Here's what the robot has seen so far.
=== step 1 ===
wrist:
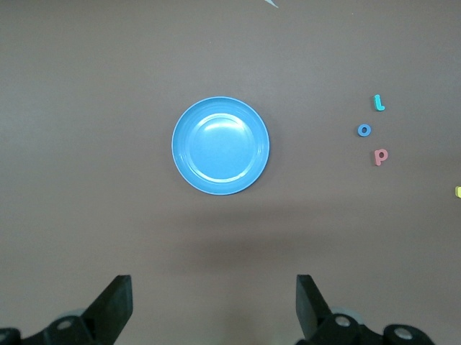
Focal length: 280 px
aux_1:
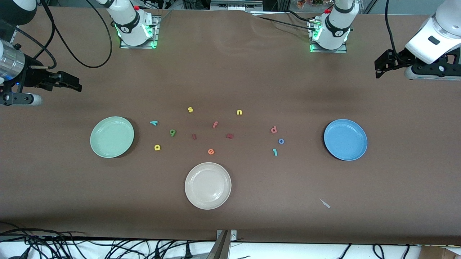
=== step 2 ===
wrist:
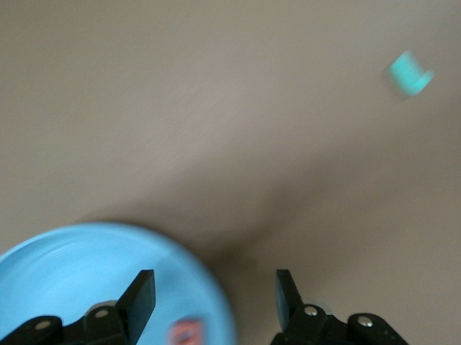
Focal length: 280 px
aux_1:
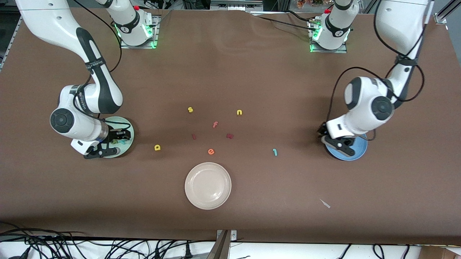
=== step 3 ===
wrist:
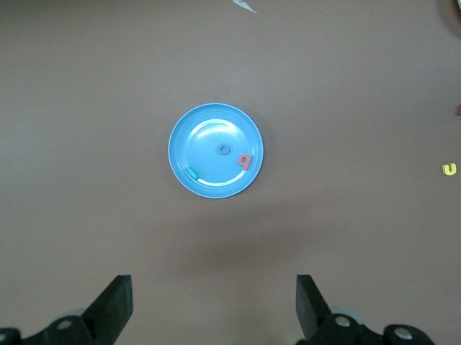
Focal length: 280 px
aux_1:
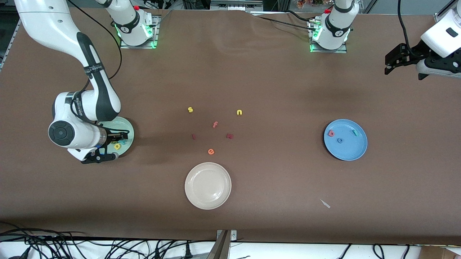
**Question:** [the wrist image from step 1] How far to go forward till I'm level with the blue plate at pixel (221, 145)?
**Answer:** 42.2 centimetres

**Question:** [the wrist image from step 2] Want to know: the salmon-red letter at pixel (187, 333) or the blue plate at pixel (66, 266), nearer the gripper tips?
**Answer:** The salmon-red letter

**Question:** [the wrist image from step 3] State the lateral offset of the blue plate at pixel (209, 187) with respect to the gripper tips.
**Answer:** Left by 4.1 centimetres

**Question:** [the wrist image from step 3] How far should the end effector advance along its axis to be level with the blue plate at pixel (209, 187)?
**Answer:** 43.5 centimetres

